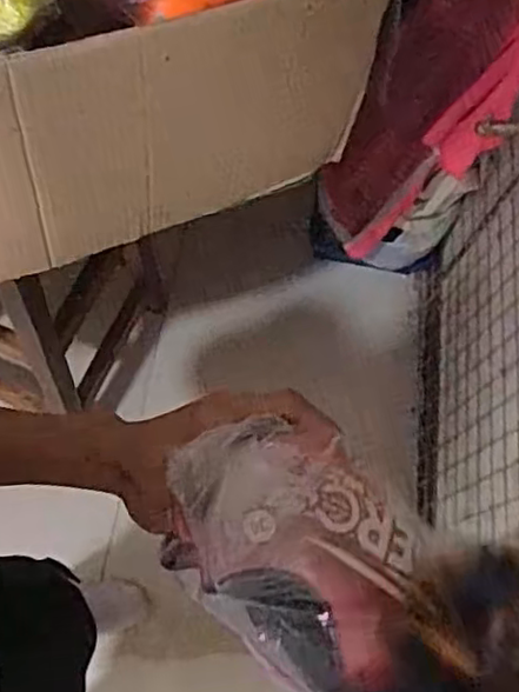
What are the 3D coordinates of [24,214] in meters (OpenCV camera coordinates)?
(-0.213, -0.118, 0.661)

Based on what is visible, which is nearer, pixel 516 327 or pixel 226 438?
pixel 226 438

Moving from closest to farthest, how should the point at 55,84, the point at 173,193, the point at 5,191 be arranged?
the point at 55,84
the point at 5,191
the point at 173,193

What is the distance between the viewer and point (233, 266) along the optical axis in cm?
175.0

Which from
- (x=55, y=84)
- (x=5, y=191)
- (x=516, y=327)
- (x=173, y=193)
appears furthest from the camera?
(x=516, y=327)

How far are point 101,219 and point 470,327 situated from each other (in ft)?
2.916

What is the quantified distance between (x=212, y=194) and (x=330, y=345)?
1.070 metres

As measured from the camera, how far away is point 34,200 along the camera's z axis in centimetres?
64.9

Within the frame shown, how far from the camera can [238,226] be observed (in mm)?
1685

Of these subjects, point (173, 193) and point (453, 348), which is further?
point (453, 348)

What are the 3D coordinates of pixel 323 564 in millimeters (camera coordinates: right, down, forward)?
(25, 87, 320)

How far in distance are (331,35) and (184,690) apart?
1.233 metres

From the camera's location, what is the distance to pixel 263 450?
1.113 ft

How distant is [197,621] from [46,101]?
1172mm

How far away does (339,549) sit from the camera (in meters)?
0.322

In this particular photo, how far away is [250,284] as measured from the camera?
1.770m

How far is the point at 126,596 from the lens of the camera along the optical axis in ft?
4.870

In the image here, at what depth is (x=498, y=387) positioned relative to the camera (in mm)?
1286

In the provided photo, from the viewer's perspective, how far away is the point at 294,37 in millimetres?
625

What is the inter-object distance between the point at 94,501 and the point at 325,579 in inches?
46.20

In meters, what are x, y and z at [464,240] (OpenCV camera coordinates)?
(0.409, -0.213, 1.524)

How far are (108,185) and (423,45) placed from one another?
73.8 centimetres

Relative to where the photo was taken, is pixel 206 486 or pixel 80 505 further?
pixel 80 505
